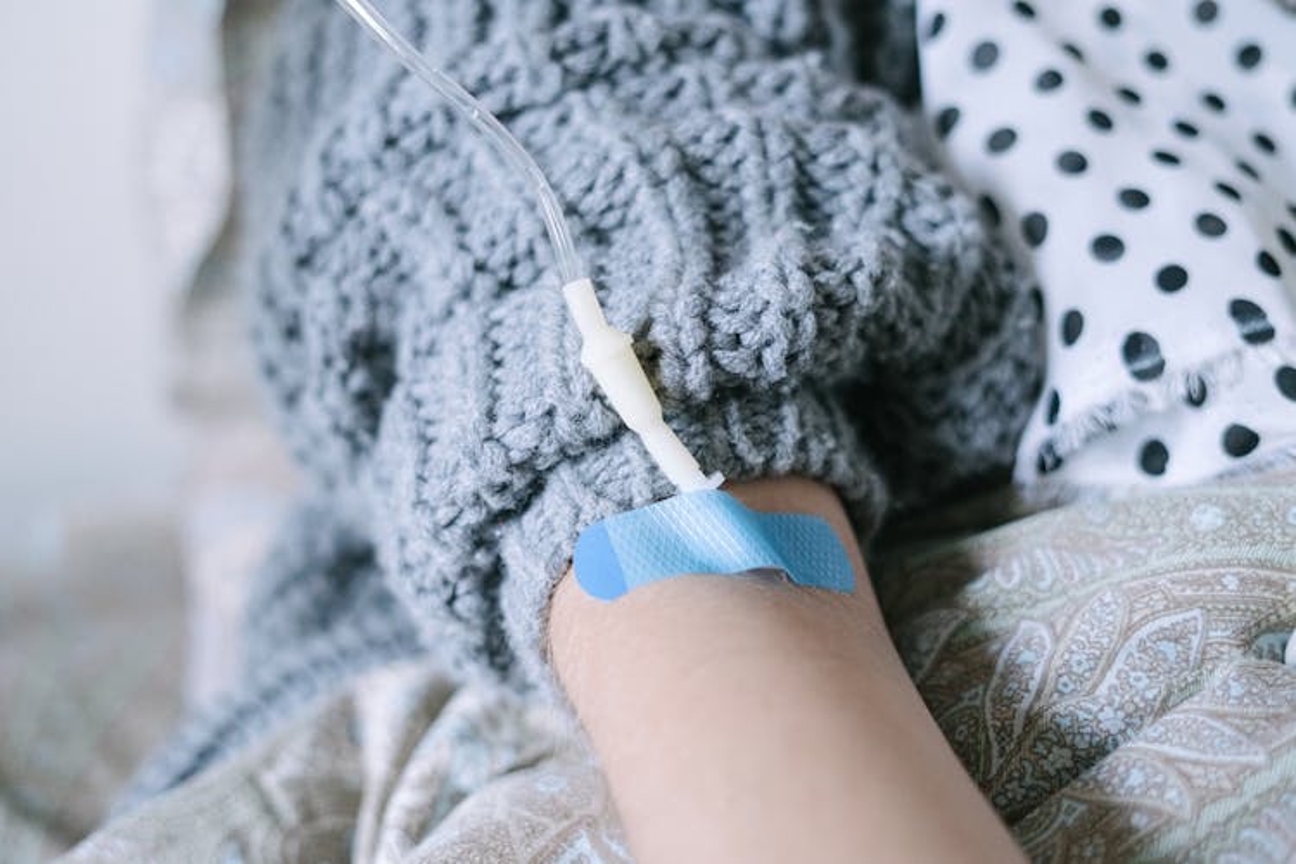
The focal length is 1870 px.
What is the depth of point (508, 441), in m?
0.400
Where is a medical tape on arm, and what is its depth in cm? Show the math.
Pixel: (707, 545)
Edge pixels: (576, 548), (838, 545)
Span in the image = √((838 − 576)² + (548 − 545)²) = 262 px
Physical span ≈ 5.5 cm
Distance = focal length × physical span / span in the image = 1870 × 5.5 / 262 = 39.3 cm
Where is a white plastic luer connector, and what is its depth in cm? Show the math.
Pixel: (631, 389)
Edge pixels: (567, 284), (693, 491)
Span in the image = √((693 − 567)² + (491 − 284)²) = 242 px
Physical span ≈ 5.1 cm
Distance = focal length × physical span / span in the image = 1870 × 5.1 / 242 = 39.4 cm
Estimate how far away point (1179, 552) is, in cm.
42.2
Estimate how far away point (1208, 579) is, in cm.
41.6
